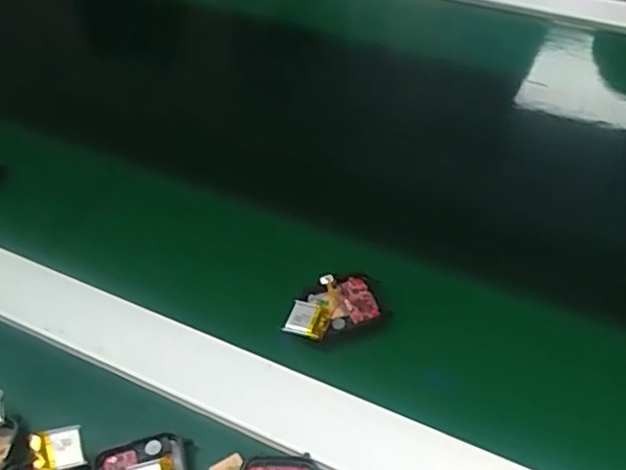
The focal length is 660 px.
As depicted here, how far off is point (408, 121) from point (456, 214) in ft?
0.564

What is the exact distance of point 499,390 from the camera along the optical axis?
1050 mm

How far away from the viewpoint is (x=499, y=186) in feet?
3.521

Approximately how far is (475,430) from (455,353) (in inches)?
5.38

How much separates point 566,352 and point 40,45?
3.644 feet

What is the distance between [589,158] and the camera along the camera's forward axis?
107.1 cm

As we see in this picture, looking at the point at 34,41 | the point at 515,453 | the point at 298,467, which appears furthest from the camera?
the point at 34,41

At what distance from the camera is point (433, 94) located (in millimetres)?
1029

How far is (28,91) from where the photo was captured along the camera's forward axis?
53.62 inches

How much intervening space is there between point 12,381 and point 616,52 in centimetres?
98.7

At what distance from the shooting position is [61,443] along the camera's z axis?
0.291 meters

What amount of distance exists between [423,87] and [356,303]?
72.0cm

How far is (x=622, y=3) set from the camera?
57.4 cm

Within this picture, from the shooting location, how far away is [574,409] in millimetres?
1072

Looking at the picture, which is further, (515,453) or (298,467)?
(515,453)

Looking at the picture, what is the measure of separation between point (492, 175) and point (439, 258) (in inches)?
6.18

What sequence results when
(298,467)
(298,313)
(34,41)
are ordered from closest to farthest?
(298,467)
(298,313)
(34,41)

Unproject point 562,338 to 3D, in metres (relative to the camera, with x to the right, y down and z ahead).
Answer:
(0.403, 0.168, 1.040)

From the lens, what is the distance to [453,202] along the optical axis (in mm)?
1079

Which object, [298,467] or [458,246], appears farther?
[458,246]

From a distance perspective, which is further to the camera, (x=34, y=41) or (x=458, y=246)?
(x=34, y=41)

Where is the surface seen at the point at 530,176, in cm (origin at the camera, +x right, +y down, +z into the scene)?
(35.2, -9.1, 107.3)

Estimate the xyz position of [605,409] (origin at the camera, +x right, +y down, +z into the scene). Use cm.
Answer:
(49.0, 29.3, 106.6)
